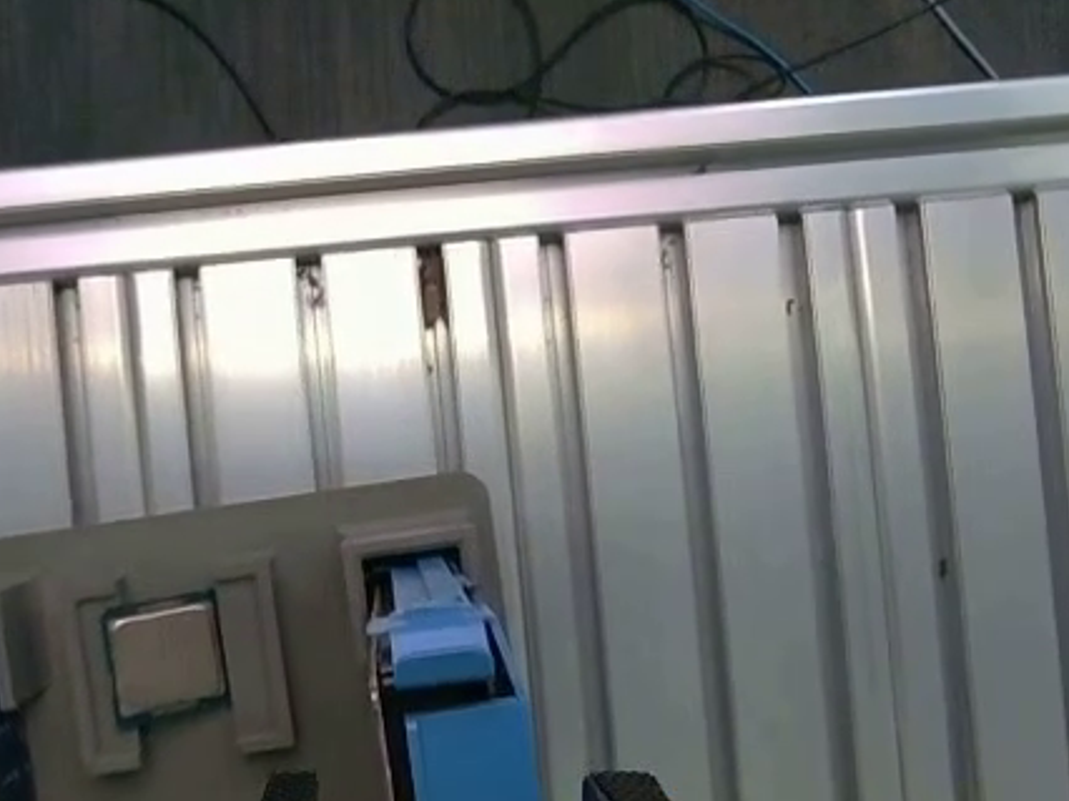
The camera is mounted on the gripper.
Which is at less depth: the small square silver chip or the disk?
disk
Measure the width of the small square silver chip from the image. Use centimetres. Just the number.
3.2
